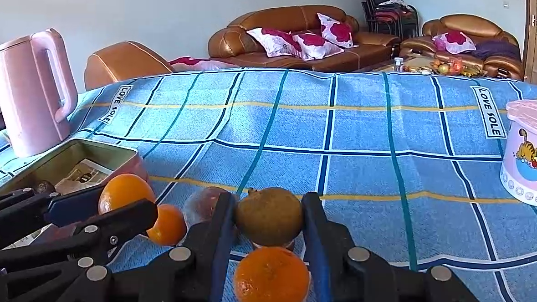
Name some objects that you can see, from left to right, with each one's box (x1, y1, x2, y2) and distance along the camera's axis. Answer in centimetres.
- brown leather sofa: [84, 41, 174, 91]; 119.1 cm
- pink white pillow: [169, 56, 237, 72]; 156.6 cm
- brown leather sofa: [208, 5, 400, 72]; 240.9 cm
- pink white pillow: [247, 28, 302, 58]; 230.7 cm
- pink white pillow: [293, 33, 343, 61]; 247.2 cm
- pink white pillow: [317, 13, 354, 48]; 288.7 cm
- brown leather sofa: [399, 14, 523, 81]; 256.2 cm
- pink white pillow: [432, 31, 476, 54]; 253.3 cm

